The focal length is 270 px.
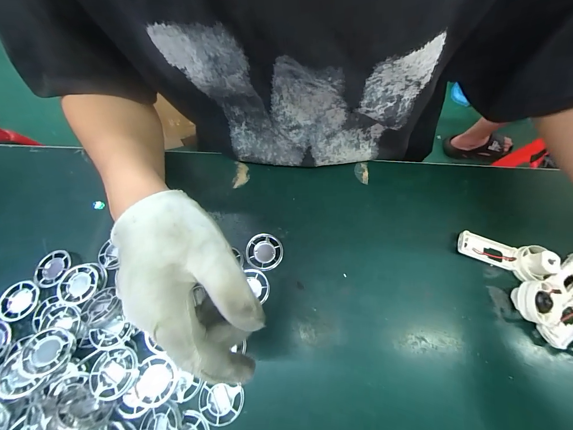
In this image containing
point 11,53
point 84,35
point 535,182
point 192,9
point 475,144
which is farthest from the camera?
point 475,144

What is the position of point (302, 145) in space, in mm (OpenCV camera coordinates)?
(18, -76, 289)

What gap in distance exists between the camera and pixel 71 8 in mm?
211

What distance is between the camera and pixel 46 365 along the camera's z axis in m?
0.231

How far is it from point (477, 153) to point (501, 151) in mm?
106

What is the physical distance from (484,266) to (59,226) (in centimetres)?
47.7

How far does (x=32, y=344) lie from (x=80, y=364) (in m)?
0.042

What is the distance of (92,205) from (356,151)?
0.321m

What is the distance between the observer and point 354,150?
1.016ft

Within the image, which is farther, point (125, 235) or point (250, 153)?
point (250, 153)

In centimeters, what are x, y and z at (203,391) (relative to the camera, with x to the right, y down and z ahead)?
(-7.4, 15.6, 23.6)

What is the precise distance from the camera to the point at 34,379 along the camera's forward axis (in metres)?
0.227

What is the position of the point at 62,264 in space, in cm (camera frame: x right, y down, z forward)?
(-23.9, 5.3, 28.4)

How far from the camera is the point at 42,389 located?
23.5 cm

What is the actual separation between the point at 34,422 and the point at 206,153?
293 millimetres

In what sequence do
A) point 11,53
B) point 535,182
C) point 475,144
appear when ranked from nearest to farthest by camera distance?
1. point 11,53
2. point 535,182
3. point 475,144

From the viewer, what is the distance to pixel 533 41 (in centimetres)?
21.4

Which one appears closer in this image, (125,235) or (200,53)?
(125,235)

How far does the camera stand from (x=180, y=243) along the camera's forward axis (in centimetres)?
16.7

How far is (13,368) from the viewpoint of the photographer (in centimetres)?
23.4

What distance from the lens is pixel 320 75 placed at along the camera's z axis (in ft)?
0.694

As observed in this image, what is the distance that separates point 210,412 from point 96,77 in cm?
34.0

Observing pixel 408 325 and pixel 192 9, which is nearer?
pixel 192 9
